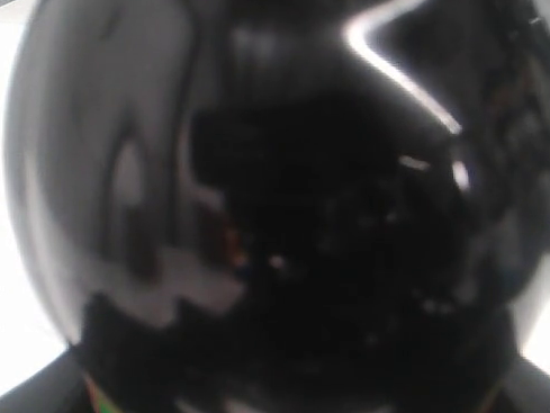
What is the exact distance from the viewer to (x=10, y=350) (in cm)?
23.8

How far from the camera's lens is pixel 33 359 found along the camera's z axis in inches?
9.15

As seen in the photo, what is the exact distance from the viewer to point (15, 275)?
279 millimetres

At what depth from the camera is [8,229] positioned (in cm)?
31.2
